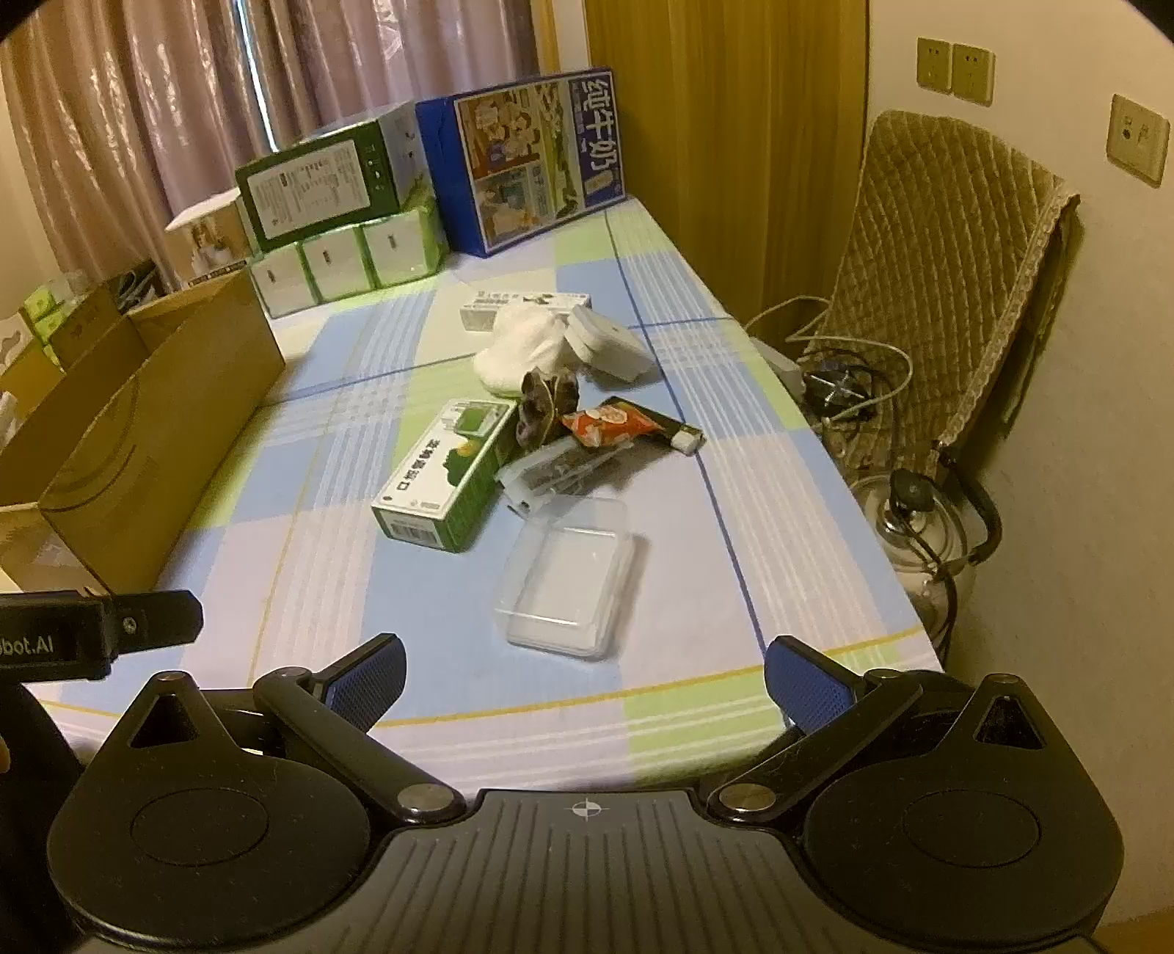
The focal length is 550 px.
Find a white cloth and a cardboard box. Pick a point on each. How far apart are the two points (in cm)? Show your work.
White cloth: pixel (527, 332), depth ≈ 43.9 cm
Cardboard box: pixel (177, 425), depth ≈ 37.3 cm
Offset in the image plane ≈ 31.2 cm
Depth offset = 43.9 - 37.3 = 6.6 cm
Distance = √(offset in the image plane² + depth offset²) = √(31.2² + 6.6²) = 31.9 cm
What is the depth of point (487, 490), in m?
0.36
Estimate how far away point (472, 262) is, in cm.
66.7
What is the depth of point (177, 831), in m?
0.04
